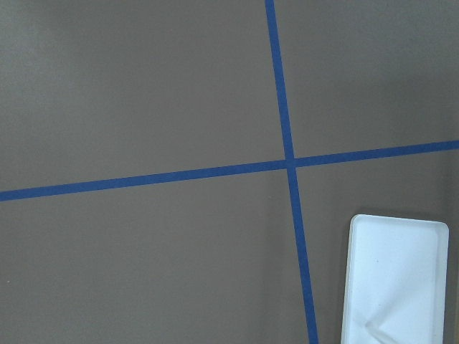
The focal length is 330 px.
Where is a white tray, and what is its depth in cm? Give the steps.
Position in the image: (394, 279)
Edges: (345, 278), (446, 285)
Size in the image = sqrt((446 - 345)^2 + (285 - 278)^2) = 101 px
Physical size: about 11.3 cm
Distance = focal length * physical size / size in the image = 330 * 11.3 / 101 = 36.9 cm
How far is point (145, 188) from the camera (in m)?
0.359
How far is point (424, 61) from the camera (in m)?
0.383
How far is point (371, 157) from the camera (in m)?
0.372
